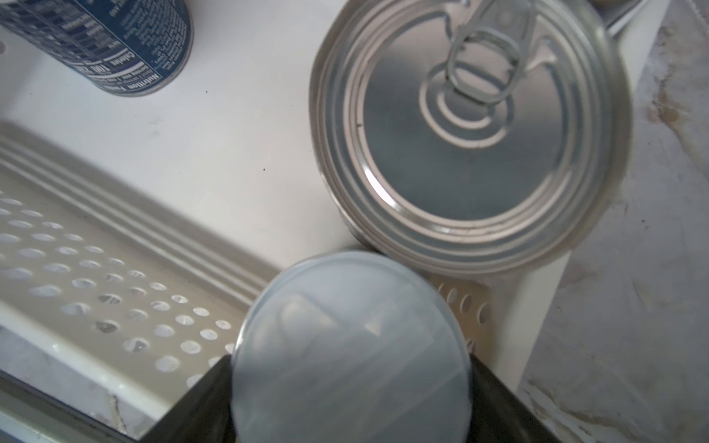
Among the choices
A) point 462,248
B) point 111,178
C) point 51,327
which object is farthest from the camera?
point 111,178

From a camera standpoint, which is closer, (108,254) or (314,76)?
(314,76)

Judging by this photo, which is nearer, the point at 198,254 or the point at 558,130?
the point at 558,130

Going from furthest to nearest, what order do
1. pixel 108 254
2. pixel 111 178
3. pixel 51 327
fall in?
pixel 111 178 > pixel 108 254 > pixel 51 327

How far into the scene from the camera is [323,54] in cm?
7.4

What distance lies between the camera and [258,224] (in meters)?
0.179

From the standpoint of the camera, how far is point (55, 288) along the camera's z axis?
11.4 cm

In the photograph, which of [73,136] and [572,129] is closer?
[572,129]

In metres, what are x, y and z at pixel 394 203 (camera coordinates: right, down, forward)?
(0.011, -0.005, 0.072)

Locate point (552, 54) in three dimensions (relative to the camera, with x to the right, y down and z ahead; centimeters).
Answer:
(5.6, -4.4, 7.6)

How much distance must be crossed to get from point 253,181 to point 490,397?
0.166m

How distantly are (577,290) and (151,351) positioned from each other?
24.4 centimetres

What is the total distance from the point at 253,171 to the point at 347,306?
0.135 meters

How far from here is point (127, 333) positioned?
11.3cm

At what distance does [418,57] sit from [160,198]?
18.5 cm

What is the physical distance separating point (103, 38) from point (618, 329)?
13.68 inches

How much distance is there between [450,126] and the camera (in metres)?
0.076

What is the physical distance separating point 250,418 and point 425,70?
10.2cm

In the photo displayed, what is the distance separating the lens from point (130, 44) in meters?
0.148

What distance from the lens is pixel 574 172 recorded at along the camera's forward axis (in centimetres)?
7.3

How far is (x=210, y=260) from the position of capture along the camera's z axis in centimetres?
17.7

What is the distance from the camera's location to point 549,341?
17.8 centimetres

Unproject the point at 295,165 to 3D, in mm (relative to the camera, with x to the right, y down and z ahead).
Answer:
(-40, -35, 181)
